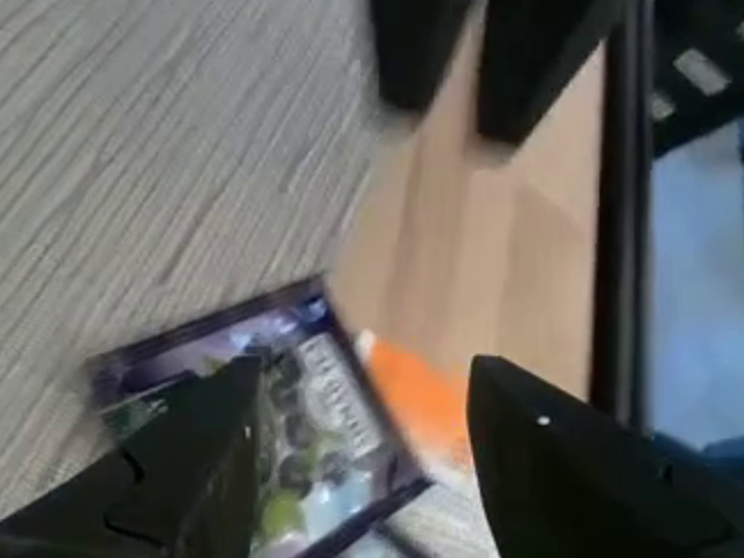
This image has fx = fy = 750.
What's the along-axis gap between the gripper tips and the dark purple blackcurrant tea sachet at (338, 467)? Answer: 57 mm
